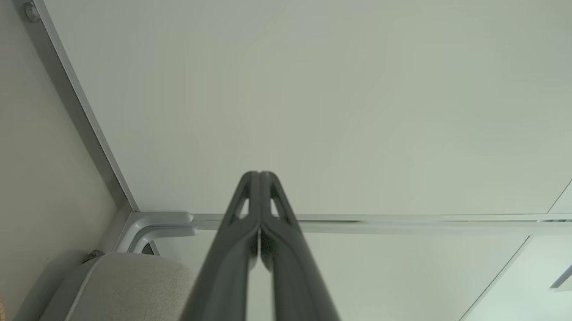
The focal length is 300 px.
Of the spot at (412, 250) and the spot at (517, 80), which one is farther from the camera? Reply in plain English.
When the spot at (517, 80) and the spot at (412, 250) are compared by camera distance, the farther is the spot at (412, 250).
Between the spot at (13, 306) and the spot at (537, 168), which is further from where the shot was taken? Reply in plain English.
Depth comparison of the spot at (537, 168) and the spot at (13, 306): the farther is the spot at (537, 168).
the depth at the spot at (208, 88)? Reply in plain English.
The spot at (208, 88) sits 63.6 cm from the camera.
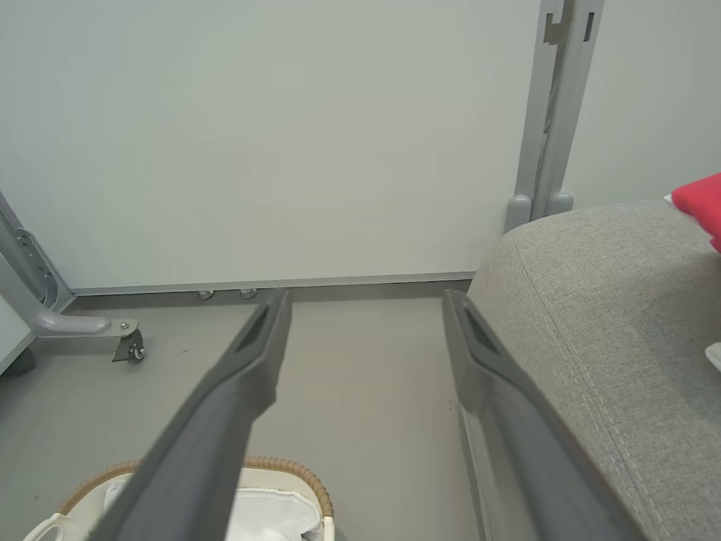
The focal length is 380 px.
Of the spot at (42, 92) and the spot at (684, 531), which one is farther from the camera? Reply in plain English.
When the spot at (684, 531) and the spot at (42, 92) are compared by camera distance, the farther is the spot at (42, 92).
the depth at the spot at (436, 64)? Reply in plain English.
The spot at (436, 64) sits 57.8 cm from the camera.
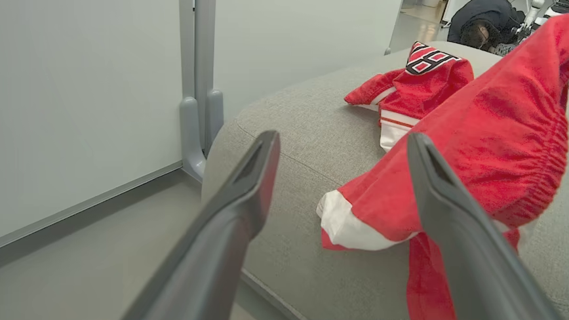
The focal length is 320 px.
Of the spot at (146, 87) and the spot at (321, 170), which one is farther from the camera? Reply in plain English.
When the spot at (321, 170) and the spot at (146, 87) are compared by camera distance, the farther is the spot at (146, 87).
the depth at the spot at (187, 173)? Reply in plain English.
The spot at (187, 173) sits 91.9 cm from the camera.
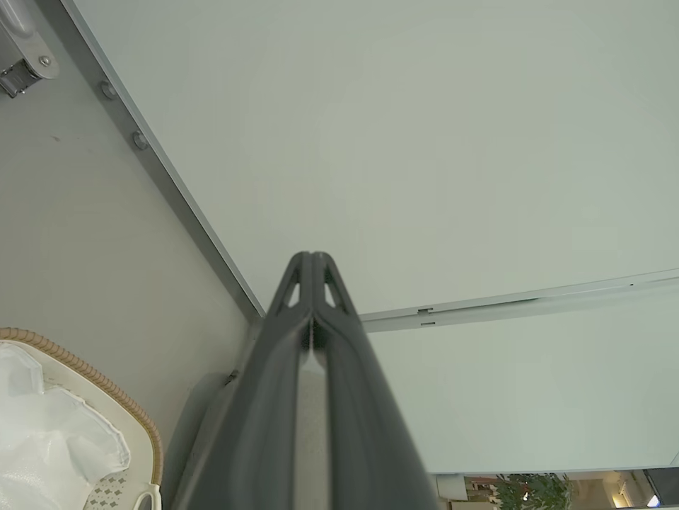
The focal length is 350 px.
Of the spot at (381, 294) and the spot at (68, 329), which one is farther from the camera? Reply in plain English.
When the spot at (68, 329) and the spot at (381, 294) are compared by camera distance, the farther is the spot at (381, 294).
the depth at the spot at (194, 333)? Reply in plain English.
The spot at (194, 333) sits 76.7 cm from the camera.
